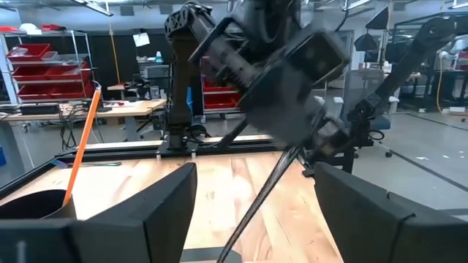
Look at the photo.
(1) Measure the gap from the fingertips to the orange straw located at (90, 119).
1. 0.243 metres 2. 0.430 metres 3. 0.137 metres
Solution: 1
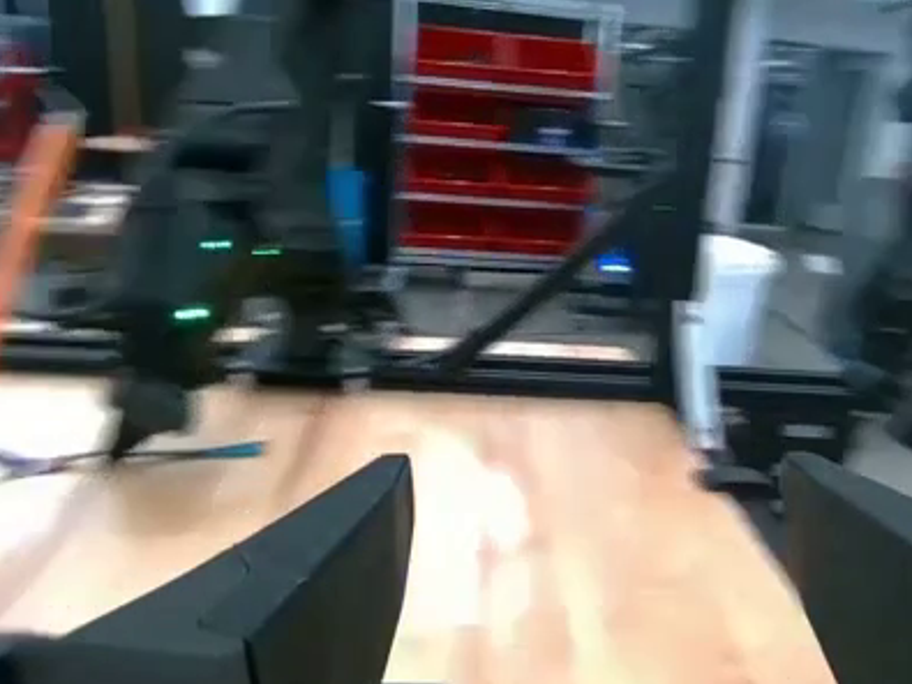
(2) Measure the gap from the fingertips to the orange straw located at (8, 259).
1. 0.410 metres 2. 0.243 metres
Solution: 2
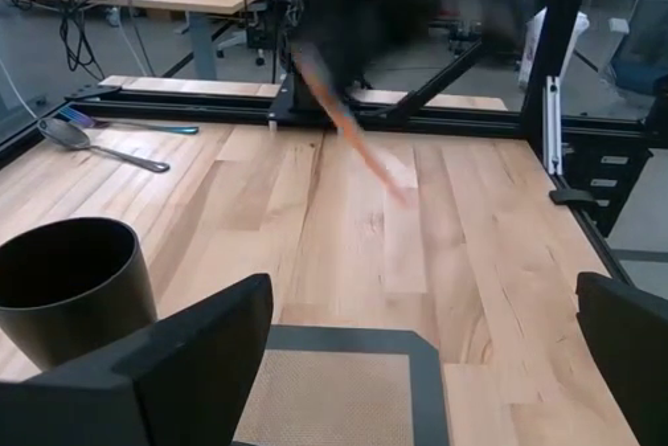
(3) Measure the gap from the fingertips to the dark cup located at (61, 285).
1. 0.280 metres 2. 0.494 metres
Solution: 1
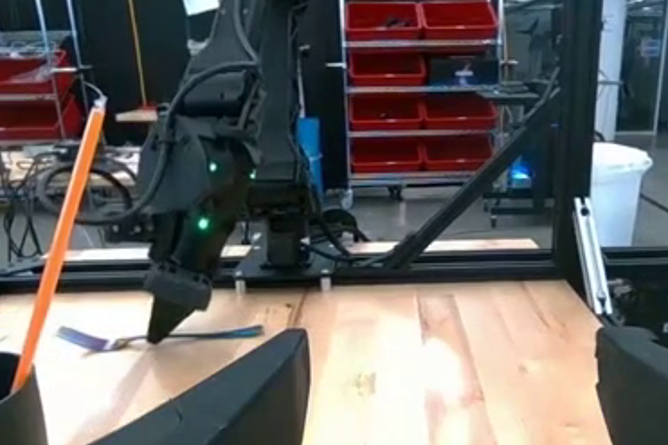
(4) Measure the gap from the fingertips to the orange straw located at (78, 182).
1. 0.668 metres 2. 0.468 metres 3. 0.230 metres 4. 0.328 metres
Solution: 3
